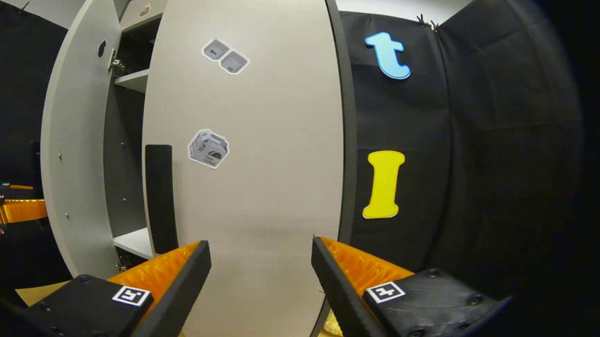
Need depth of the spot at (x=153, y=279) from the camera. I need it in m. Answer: 0.079
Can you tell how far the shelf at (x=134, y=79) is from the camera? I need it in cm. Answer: 34.2
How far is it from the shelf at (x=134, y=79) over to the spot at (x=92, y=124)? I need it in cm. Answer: 15.3
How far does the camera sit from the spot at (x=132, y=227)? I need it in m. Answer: 0.418
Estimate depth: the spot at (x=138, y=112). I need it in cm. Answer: 42.1
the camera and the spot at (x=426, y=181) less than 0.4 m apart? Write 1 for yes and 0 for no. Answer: 0
